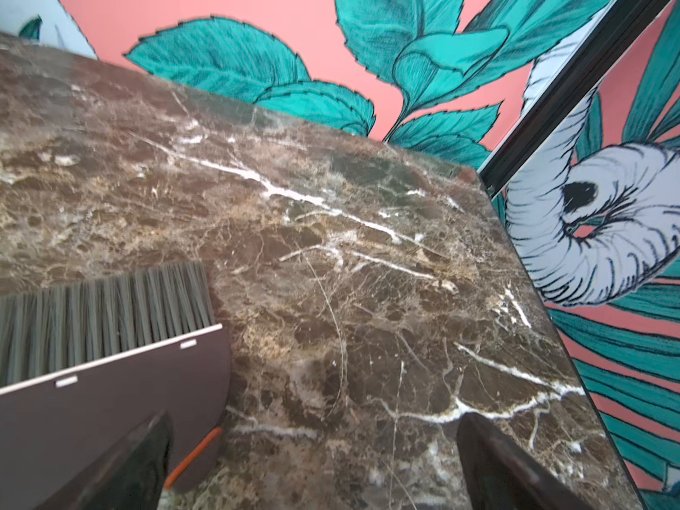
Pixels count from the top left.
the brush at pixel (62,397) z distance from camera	13.2 cm.
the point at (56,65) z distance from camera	28.4 cm.
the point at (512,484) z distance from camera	6.9 cm.
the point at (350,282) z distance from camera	24.1 cm.
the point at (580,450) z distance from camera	21.9 cm.
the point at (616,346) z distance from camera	30.7 cm.
